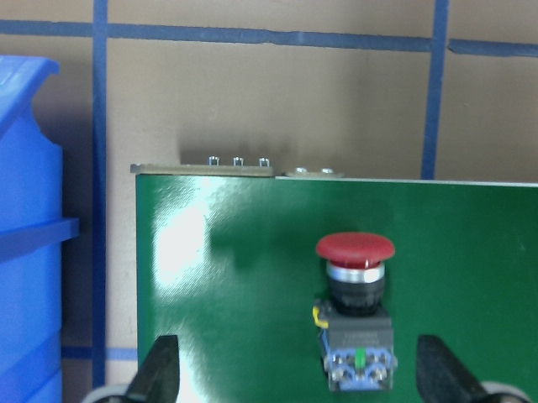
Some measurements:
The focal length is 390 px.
What width must the gripper clear to close on the red button? A rough figure will do.
=> 2 cm
depth from camera for the red button
A rough figure will do.
=> 21 cm
Next: overall length of the red button. A rough figure will do.
=> 4 cm
